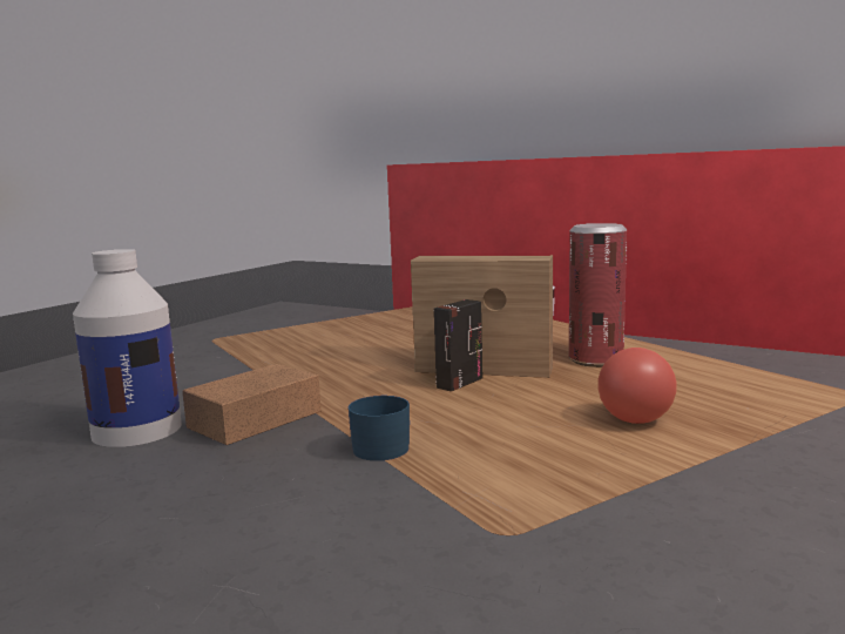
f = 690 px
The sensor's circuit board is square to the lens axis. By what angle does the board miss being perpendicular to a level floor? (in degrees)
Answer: 12 deg
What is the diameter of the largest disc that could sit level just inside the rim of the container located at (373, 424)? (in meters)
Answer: 0.041 metres
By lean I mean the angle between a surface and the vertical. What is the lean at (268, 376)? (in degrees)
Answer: 90 deg
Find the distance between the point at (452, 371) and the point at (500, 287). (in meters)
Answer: 0.091 metres
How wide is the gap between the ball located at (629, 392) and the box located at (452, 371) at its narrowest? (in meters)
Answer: 0.130 metres
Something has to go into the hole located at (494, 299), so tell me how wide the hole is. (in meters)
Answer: 0.022 metres
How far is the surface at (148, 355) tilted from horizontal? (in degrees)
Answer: 90 deg
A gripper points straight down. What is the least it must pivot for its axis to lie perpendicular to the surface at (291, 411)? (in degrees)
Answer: 90 deg
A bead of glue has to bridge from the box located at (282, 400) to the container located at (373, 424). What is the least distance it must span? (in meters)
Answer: 0.074 metres
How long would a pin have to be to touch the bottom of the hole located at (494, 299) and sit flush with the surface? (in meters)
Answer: 0.005 metres
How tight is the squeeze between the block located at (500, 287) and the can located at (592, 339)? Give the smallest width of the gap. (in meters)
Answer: 0.025 metres
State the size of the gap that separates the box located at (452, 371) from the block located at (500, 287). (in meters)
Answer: 0.004 metres
